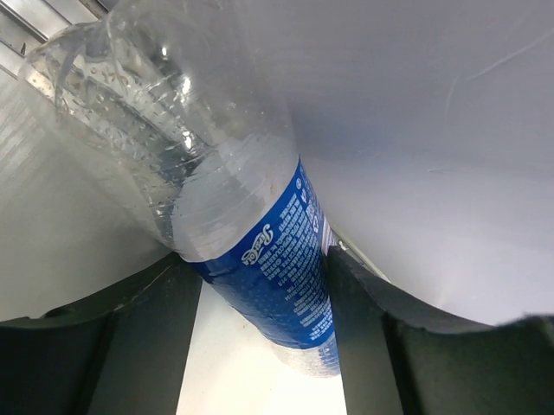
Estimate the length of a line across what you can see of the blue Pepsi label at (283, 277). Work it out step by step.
Physical size ≈ 4.7 cm
Endpoints: (245, 315), (331, 232)
Size in pixels = √((331 − 245)² + (315 − 232)²) = 120 px
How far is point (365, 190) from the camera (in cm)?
19.5
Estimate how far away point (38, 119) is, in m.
0.102
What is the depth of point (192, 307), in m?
0.130
